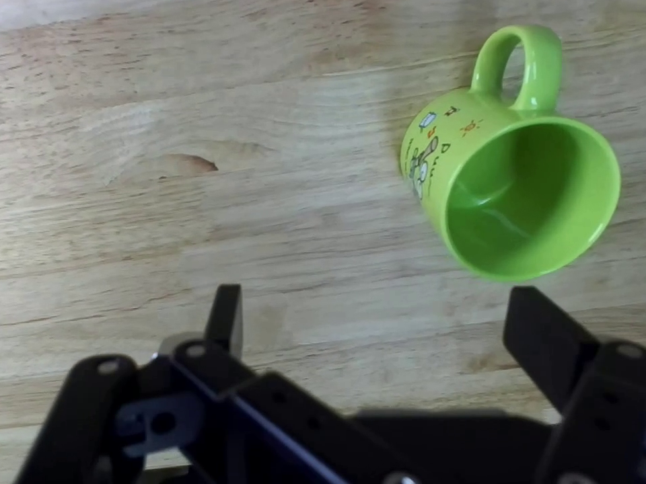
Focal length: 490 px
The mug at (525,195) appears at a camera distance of 316 mm.
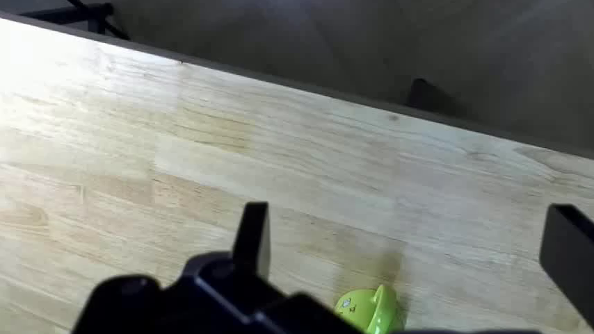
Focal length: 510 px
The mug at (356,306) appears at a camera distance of 557 mm.
